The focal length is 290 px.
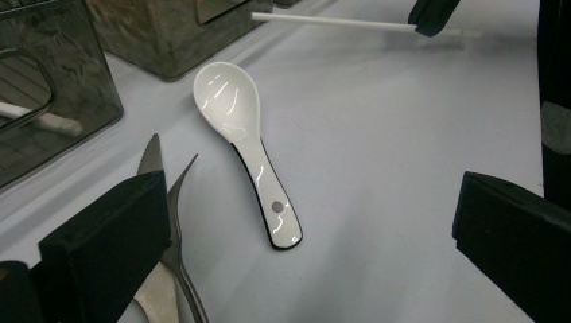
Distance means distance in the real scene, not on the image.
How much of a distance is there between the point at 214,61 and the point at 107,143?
11.1 centimetres

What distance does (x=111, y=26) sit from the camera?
8.29 inches

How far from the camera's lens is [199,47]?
22.9 centimetres

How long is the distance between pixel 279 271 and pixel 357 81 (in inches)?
6.99

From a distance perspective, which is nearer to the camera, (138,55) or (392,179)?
(392,179)

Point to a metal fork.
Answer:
[175,225]

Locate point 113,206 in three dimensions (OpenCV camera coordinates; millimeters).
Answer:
(-38, 10, 64)

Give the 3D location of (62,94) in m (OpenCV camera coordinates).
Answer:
(-0.118, -0.035, 0.154)

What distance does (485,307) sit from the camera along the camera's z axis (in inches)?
5.64

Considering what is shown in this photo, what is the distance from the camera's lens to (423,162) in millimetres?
201

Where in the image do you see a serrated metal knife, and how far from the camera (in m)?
(151, 158), 0.176 m

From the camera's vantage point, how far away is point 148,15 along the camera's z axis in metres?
0.185

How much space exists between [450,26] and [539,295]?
0.369 metres

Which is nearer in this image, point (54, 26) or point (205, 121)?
point (54, 26)

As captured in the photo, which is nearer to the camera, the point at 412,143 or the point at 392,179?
the point at 392,179

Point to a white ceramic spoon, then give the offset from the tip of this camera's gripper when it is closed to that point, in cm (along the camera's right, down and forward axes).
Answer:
[245, 144], offset (-3.5, -1.8, 7.3)

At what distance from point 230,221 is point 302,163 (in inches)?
2.34

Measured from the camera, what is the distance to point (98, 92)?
0.561 feet

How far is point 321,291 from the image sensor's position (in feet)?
0.456

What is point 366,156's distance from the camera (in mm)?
198
